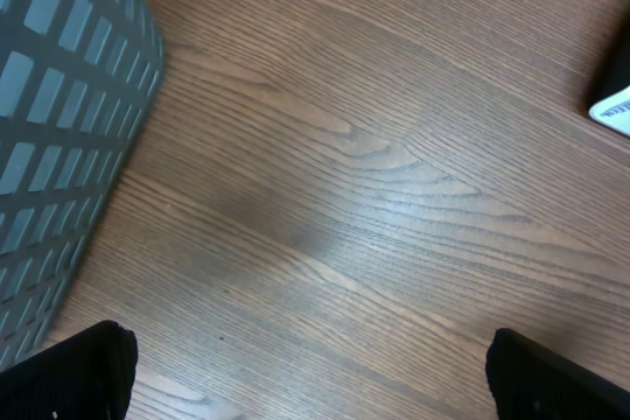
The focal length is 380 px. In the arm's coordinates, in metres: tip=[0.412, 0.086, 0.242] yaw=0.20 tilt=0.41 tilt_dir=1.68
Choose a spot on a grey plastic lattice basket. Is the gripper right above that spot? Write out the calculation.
Grey plastic lattice basket: pixel (47, 64)
Spot straight below the gripper: (295, 234)
Gap right in the image ≈ -0.112 m
Gap up in the image ≈ 0.094 m
Image right, in the arm's axes = (cos(yaw), sin(yaw)) = (cos(0.20), sin(0.20)) = (0.980, 0.199)
Image up, in the arm's axes = (-sin(yaw), cos(yaw)) = (-0.199, 0.980)
Move = gap right × image right + gap up × image up = -0.112 × (0.980, 0.199) + 0.094 × (-0.199, 0.980) = (-0.128, 0.070) m
Goal = tip + move = (0.412, 0.086) + (-0.128, 0.070) = (0.284, 0.156) m
Length of the move = √((-0.128)² + 0.070²) = 0.146 m
Lined up (within 0.02 m)? 0.146 ≥ 0.02, so no
